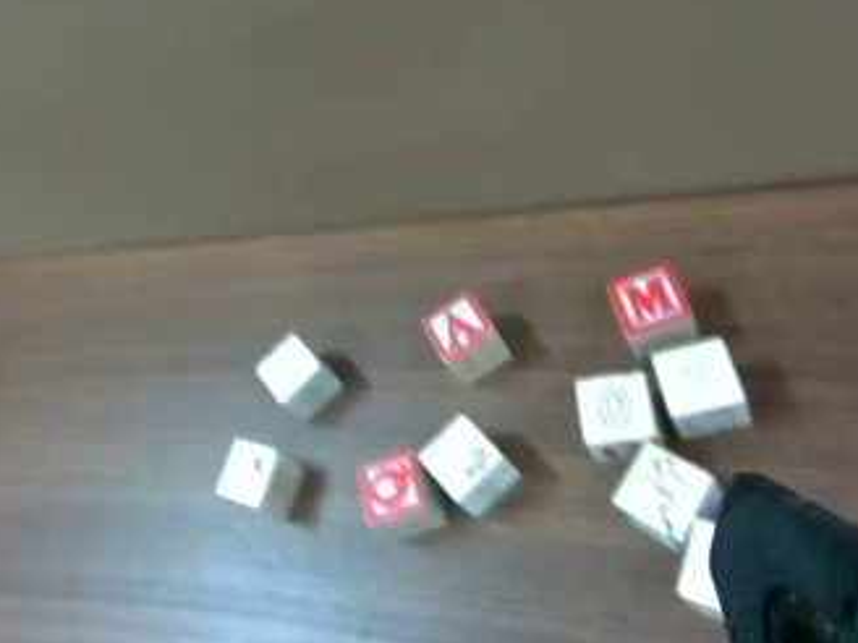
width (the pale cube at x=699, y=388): 3 cm
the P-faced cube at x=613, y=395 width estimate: 3 cm
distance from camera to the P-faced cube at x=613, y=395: 38 cm
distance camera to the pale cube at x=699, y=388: 36 cm
